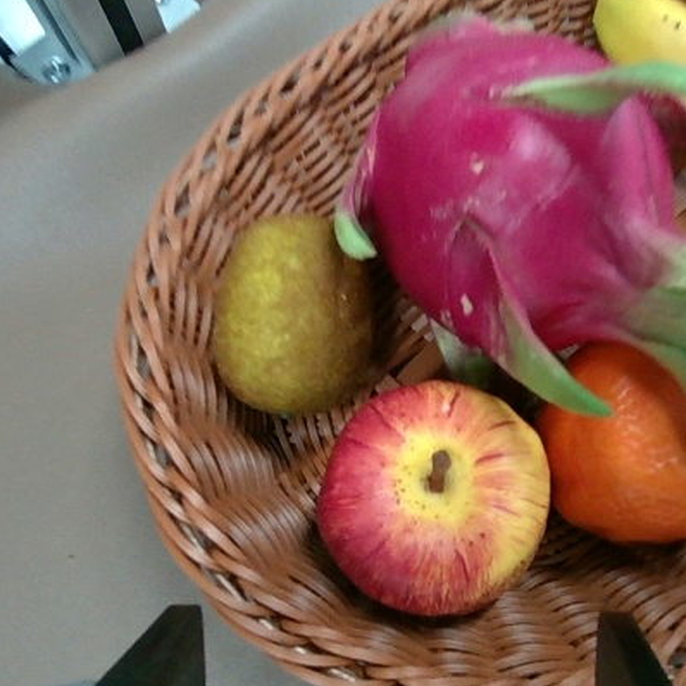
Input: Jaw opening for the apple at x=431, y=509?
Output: Approximately 65 millimetres.
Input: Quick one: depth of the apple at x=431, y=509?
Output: Approximately 190 millimetres.
